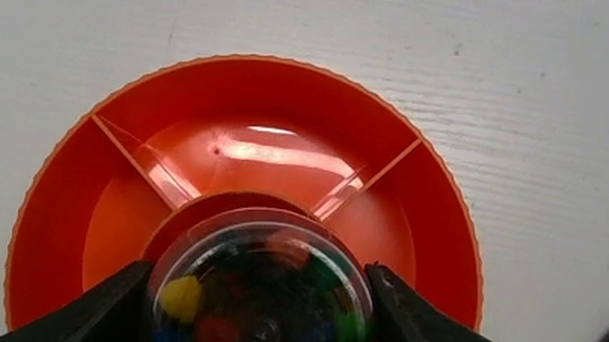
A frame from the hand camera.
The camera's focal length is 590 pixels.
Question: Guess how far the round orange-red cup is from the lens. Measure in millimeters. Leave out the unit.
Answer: 218

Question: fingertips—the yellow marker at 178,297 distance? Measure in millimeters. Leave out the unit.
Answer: 35

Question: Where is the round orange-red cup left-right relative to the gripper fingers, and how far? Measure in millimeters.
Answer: 20 left

